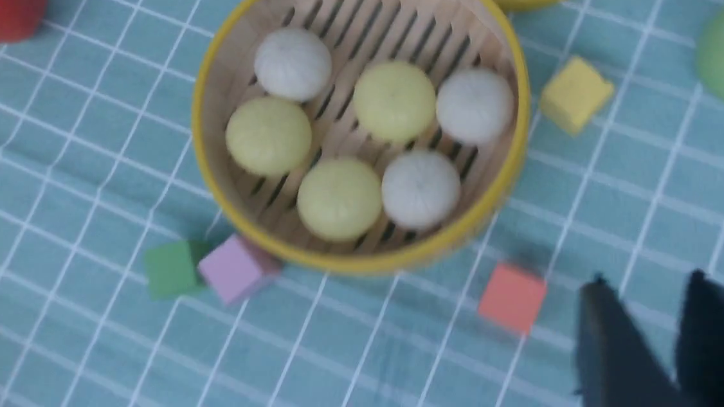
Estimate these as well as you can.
**The yellow cube less wide than 4 in? Yes or no?**
yes

**Estimate depth: the yellow cube.**
about 15.4 in

